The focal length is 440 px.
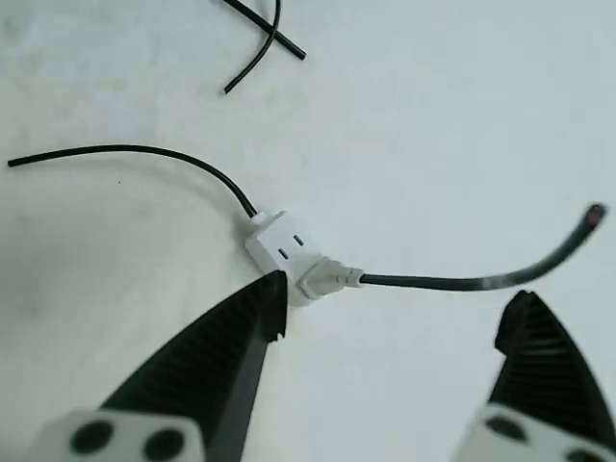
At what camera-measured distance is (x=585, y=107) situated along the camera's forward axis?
38.3 centimetres

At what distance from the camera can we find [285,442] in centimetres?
23.1

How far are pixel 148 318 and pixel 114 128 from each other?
4.10 inches

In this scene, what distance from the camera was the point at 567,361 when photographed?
0.303 feet

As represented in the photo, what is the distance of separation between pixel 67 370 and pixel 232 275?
89mm

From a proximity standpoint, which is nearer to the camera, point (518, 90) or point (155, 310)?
point (155, 310)

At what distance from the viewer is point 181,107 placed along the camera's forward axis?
25.5 centimetres

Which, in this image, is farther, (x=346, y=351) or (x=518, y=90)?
(x=518, y=90)

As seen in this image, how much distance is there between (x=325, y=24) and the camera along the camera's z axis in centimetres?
30.6

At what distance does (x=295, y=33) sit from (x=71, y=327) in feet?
0.735

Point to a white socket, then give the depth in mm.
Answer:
[281,245], 243 mm

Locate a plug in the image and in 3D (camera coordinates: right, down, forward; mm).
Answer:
[322, 277], at (11, 28, 232)

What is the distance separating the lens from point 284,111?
27.8cm

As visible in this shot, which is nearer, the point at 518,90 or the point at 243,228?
the point at 243,228

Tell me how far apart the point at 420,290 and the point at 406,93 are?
0.463ft

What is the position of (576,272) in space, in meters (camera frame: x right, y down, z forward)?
(0.206, 0.037, 0.331)

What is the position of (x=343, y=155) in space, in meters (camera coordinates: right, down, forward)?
(0.027, -0.045, 0.285)

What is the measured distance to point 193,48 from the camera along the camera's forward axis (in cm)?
26.7

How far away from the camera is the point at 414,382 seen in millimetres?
264
